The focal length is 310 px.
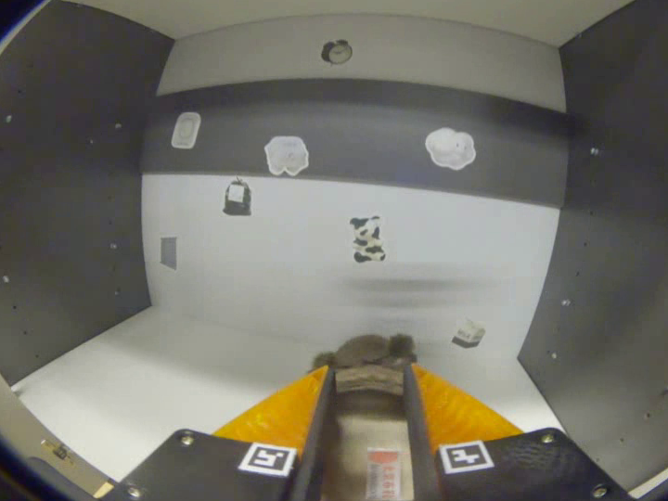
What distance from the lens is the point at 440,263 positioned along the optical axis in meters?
0.260

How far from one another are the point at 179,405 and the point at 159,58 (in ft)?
1.353

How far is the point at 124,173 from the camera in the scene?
26.8 centimetres

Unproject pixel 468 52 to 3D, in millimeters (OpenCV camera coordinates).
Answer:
(116, -208, 197)

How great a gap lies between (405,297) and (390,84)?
22.3 centimetres

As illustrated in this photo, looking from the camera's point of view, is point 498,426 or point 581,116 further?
point 581,116

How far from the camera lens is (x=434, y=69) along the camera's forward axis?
8.25 inches

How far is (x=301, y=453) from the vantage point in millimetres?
72

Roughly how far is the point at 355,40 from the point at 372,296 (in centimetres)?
28.0

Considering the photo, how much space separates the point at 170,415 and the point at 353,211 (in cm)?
24.7

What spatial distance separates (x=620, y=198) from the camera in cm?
14.0

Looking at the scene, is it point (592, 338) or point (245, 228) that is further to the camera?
point (245, 228)

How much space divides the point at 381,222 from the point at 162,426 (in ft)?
0.861

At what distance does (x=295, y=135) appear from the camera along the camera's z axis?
0.249 meters

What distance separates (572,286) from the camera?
20.1 centimetres

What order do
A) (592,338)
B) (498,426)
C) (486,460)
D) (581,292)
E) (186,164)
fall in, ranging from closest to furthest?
1. (486,460)
2. (498,426)
3. (592,338)
4. (581,292)
5. (186,164)

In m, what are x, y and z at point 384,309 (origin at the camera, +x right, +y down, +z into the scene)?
(0.048, 0.065, 0.282)

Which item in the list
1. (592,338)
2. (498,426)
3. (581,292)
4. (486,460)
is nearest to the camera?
(486,460)

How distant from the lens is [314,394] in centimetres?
11.7

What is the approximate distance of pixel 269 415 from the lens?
0.097m

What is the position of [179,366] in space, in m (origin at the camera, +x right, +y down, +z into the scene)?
(-0.146, 0.120, 0.233)

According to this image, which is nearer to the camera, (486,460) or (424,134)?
(486,460)

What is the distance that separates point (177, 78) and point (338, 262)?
0.975ft
